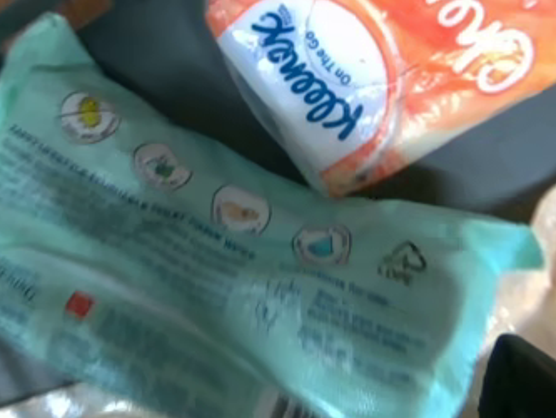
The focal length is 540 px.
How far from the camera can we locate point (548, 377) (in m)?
0.08

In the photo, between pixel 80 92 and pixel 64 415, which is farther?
pixel 64 415

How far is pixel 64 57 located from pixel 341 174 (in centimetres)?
6.4

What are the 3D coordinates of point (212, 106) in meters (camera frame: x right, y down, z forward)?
(-0.016, -0.026, 0.133)

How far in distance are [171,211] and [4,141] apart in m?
0.04

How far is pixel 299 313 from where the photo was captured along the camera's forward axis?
11.1cm

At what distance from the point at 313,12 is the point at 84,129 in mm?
52

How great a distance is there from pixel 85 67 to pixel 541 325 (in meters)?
0.11

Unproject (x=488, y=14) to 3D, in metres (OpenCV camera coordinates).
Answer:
(0.039, -0.037, 0.107)

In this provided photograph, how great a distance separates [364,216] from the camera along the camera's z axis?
0.12 metres

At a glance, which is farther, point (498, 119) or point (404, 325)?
point (498, 119)

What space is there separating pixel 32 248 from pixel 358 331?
0.07 metres

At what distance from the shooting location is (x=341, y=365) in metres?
0.11

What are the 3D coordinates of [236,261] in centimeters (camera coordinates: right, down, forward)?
(-0.9, 1.1, 11.2)

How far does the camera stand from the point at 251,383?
4.45 inches

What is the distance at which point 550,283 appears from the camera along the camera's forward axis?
0.407ft

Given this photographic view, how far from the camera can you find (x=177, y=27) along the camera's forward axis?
0.418ft

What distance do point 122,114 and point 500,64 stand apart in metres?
0.07

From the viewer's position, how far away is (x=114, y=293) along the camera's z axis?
115mm

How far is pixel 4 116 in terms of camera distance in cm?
10.8

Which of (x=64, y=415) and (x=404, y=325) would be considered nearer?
(x=404, y=325)
